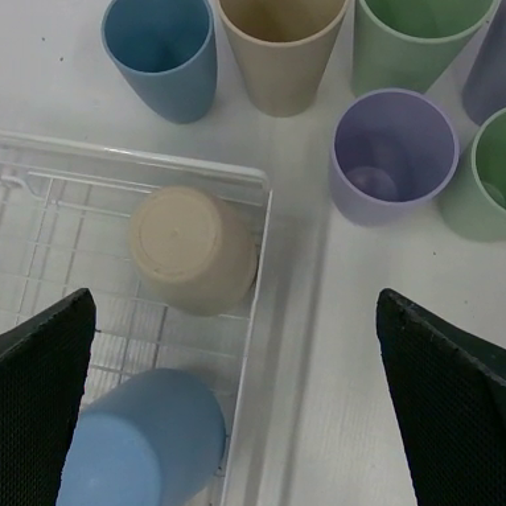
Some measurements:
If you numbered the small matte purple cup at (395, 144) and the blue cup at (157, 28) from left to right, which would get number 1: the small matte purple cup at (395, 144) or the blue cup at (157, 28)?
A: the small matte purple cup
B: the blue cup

B: the blue cup

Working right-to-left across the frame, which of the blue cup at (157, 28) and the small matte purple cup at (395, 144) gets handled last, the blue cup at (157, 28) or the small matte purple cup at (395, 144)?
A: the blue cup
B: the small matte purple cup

A: the blue cup

